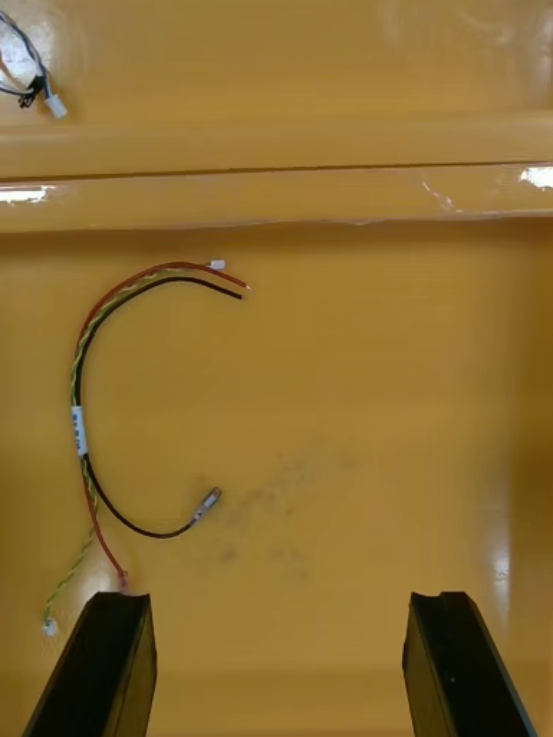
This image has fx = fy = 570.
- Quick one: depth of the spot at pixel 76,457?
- 0.268m.
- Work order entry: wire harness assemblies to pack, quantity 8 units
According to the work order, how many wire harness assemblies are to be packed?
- The work order calls for 8 units to be packed.
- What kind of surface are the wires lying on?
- They are lying on a smooth, glossy, yellow-orange plastic-like surface.
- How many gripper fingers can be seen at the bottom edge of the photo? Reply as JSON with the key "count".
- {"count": 2}
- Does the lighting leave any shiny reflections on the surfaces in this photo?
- Yes, there are bright, glossy reflections in several places.
